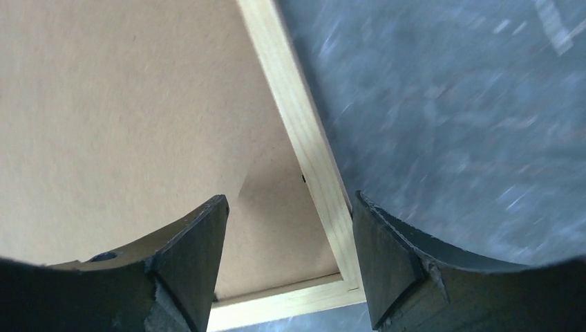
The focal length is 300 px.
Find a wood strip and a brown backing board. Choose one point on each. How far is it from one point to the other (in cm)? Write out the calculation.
Wood strip: pixel (283, 70), depth ≈ 14.4 cm
Brown backing board: pixel (143, 131), depth ≈ 16.9 cm
Difference across the image ≈ 8.5 cm
Depth difference = 16.9 - 14.4 = 2.5 cm
Distance = √(difference across the image² + depth difference²) = √(8.5² + 2.5²) = 8.9 cm
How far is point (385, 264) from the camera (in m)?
0.093
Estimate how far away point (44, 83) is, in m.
0.174
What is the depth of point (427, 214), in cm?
15.4
